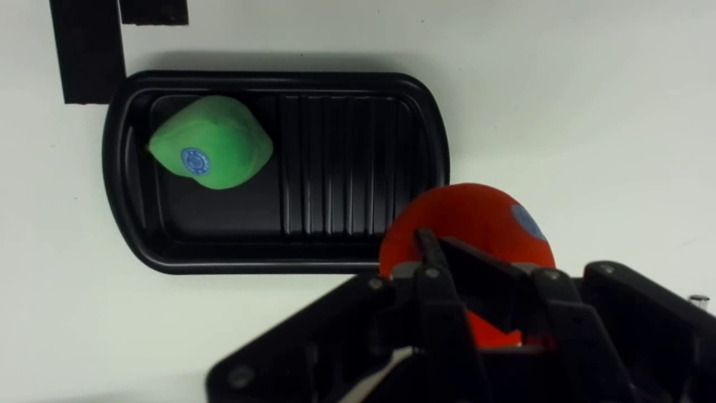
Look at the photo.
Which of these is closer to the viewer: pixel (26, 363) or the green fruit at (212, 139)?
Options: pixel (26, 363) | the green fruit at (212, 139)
the green fruit at (212, 139)

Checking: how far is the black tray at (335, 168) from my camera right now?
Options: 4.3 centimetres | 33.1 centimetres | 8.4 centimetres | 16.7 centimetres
33.1 centimetres

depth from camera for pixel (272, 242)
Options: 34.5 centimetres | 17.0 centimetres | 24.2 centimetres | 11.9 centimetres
34.5 centimetres

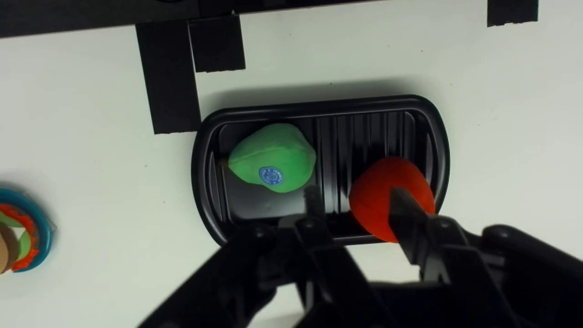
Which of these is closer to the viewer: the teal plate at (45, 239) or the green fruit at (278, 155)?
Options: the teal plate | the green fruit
the green fruit

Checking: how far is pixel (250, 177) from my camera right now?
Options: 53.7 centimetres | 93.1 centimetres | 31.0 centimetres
31.0 centimetres

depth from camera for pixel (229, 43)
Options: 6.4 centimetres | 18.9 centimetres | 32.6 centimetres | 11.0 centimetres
32.6 centimetres

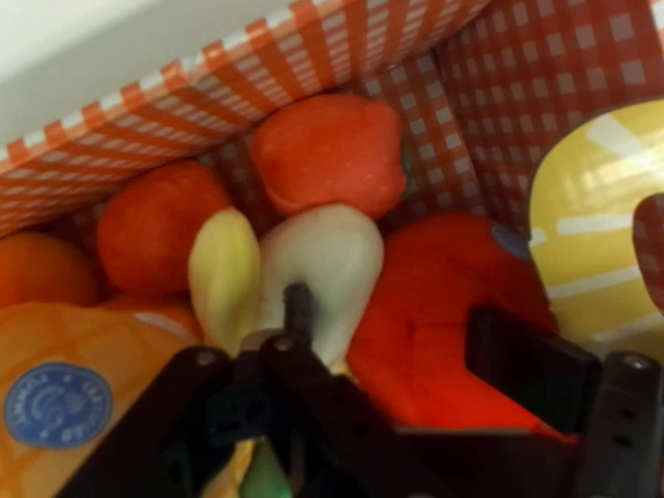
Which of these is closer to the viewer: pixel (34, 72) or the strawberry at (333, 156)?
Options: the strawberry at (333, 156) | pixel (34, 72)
the strawberry at (333, 156)

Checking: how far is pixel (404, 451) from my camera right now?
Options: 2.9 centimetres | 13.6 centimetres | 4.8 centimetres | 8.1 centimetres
8.1 centimetres

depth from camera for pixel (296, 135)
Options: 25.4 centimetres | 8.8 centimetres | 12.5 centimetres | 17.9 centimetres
17.9 centimetres

